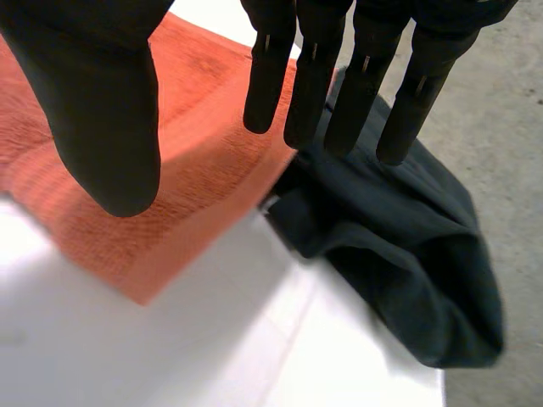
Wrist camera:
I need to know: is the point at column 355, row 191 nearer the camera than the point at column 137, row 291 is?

No.

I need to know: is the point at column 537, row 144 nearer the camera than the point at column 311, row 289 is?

No.

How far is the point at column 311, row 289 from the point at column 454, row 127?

0.515 m.

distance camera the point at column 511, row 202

0.603 m.

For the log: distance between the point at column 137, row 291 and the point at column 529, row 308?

0.797 m.

